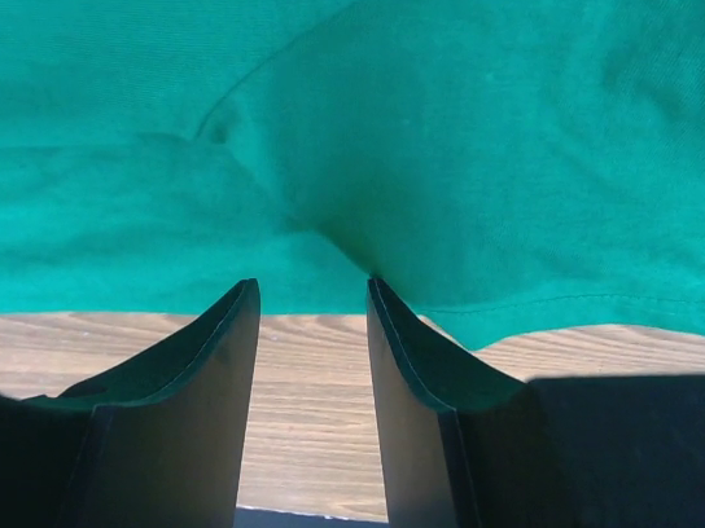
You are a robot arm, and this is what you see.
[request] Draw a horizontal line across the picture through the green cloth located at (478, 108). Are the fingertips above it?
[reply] no
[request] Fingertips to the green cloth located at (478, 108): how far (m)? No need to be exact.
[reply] 0.07 m
